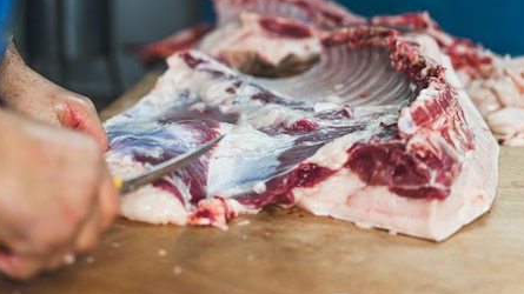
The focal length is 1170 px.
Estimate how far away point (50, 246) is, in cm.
95.7
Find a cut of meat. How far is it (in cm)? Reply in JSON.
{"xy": [313, 138], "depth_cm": 136.2}
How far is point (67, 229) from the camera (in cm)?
95.6
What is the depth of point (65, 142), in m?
0.971
